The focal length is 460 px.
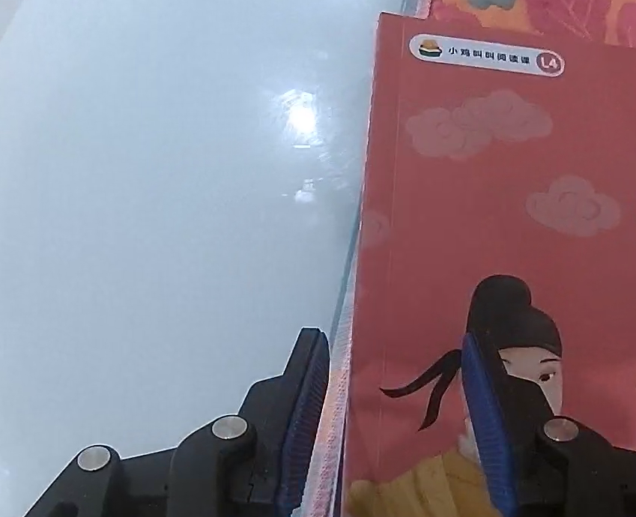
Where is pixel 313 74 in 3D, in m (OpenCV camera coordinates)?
(-0.004, -0.092, 0.219)

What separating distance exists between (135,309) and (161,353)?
2.5 cm

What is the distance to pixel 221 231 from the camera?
0.210 meters

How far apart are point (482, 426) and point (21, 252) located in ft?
0.867

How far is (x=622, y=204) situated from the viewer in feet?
0.392

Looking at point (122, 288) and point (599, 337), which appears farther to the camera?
point (122, 288)

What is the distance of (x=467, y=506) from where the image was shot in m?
0.113

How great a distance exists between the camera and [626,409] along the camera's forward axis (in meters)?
0.108

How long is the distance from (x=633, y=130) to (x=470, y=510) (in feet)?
0.431

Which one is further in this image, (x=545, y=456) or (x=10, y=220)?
(x=10, y=220)

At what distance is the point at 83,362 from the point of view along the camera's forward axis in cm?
21.2

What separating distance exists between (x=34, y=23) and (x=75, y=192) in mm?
191

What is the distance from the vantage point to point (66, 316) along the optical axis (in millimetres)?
220

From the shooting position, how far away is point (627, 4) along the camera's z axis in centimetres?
18.2

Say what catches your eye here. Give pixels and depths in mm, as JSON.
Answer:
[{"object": "white table", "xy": [155, 144], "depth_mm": 231}, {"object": "red book", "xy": [582, 204], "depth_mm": 122}]

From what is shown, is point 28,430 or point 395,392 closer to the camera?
point 395,392

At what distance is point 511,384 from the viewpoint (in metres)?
0.091

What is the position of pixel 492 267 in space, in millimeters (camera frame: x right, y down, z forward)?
(50, 3, 125)
